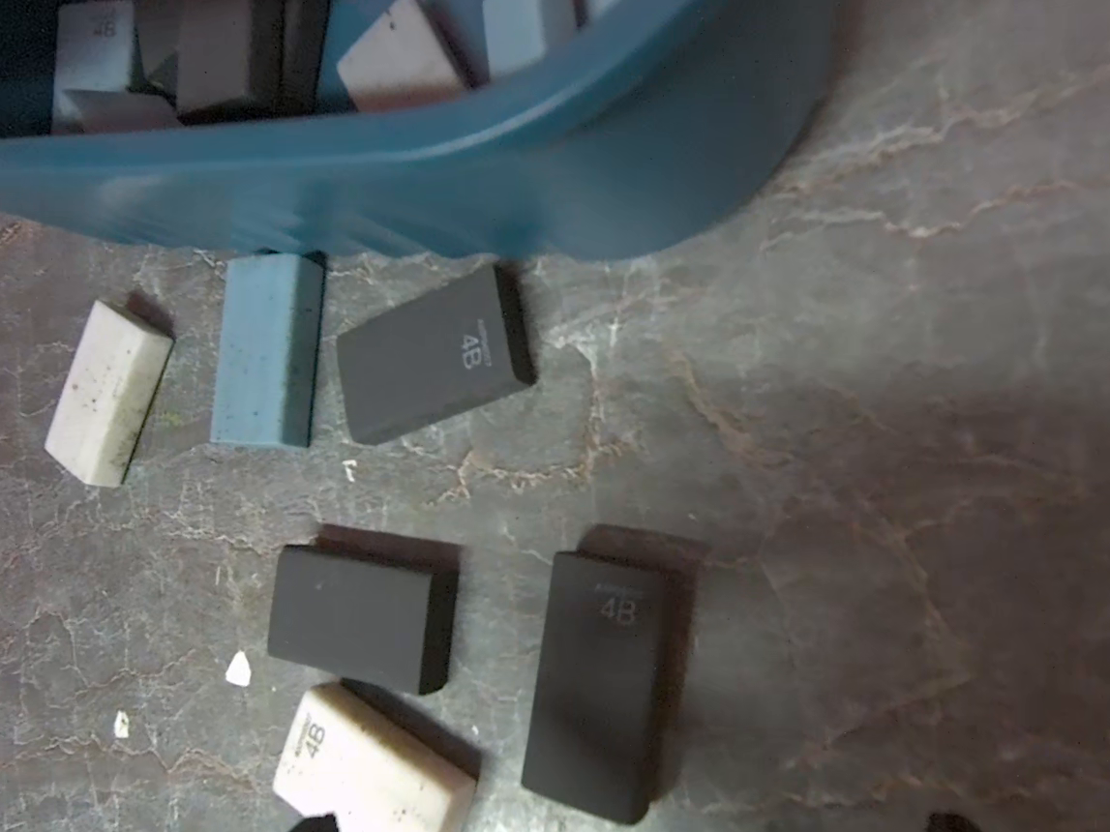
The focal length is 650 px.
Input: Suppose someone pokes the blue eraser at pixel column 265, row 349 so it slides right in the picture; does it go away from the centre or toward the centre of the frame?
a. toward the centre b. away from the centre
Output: a
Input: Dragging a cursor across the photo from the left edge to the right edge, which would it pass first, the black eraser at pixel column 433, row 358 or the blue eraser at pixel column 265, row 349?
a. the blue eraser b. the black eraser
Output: a
